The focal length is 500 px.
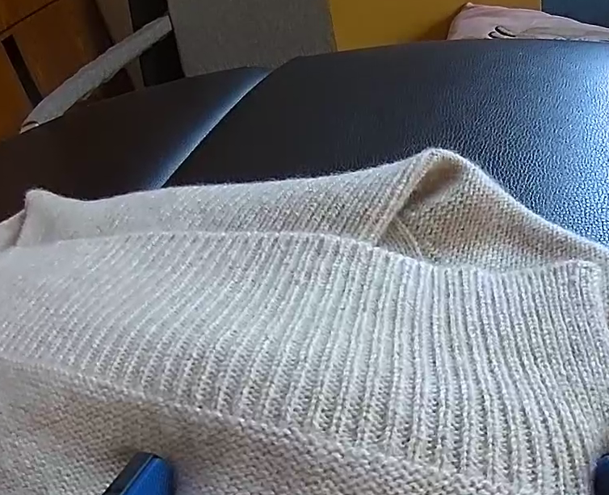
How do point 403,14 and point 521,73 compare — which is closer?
point 521,73

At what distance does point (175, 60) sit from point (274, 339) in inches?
43.20

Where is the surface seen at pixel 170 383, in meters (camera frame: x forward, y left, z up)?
(0.121, 0.035, -0.034)

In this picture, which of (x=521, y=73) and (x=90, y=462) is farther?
(x=521, y=73)

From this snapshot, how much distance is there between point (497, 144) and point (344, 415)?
0.160 metres

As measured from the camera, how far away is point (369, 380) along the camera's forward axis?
0.375 ft

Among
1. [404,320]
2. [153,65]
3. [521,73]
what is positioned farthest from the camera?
[153,65]

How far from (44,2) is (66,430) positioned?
1.474 m

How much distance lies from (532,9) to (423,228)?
0.771 m

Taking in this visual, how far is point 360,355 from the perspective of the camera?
122 millimetres

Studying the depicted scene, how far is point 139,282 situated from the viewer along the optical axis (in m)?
0.161

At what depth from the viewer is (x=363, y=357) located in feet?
0.397

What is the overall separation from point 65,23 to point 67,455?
150.7 cm

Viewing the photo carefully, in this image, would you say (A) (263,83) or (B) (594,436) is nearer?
(B) (594,436)

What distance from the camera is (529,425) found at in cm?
9.8

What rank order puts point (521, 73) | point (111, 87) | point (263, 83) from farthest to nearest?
point (111, 87) → point (263, 83) → point (521, 73)

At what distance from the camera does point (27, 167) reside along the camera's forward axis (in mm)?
430

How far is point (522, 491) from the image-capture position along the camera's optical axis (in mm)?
86

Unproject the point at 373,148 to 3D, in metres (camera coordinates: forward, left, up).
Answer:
(0.243, -0.033, 0.050)

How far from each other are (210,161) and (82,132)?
228mm

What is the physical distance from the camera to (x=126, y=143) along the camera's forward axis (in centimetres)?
36.6

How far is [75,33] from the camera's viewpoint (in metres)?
1.297

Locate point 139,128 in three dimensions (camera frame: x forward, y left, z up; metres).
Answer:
(0.383, 0.136, 0.097)
